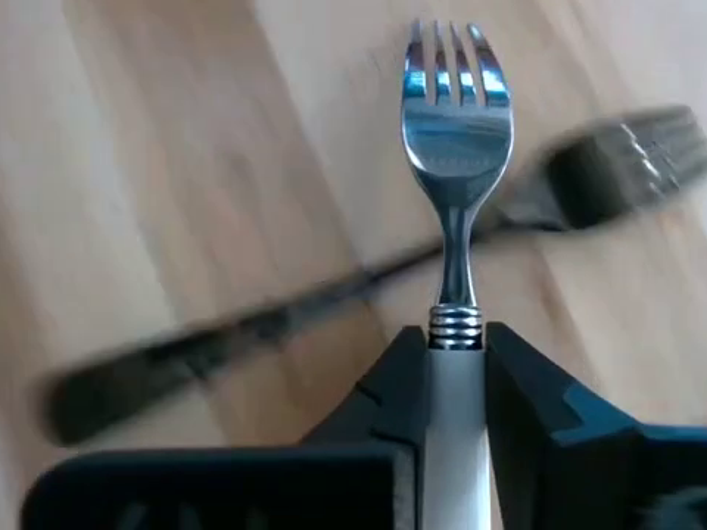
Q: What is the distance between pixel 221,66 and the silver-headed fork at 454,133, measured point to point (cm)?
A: 6.4 cm
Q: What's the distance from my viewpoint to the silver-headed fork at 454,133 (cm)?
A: 10.4 cm
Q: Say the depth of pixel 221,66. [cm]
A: 12.7 cm
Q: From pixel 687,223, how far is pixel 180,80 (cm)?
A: 13.8 cm
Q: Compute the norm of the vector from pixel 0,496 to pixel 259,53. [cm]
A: 11.9 cm
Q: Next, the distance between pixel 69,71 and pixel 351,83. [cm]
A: 7.0 cm
